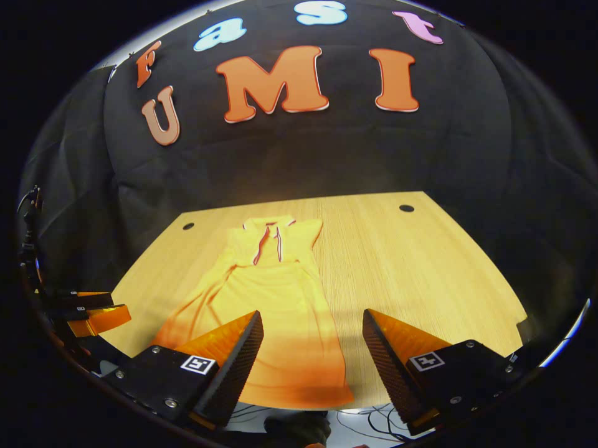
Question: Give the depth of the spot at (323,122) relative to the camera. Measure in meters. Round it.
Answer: 0.56 meters

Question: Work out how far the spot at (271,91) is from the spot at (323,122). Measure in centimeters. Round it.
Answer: 20 centimeters

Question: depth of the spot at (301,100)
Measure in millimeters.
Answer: 510 millimeters

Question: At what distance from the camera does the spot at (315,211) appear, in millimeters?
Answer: 646 millimeters

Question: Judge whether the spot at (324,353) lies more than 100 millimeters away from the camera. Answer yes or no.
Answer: Yes

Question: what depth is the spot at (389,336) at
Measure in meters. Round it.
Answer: 0.09 meters

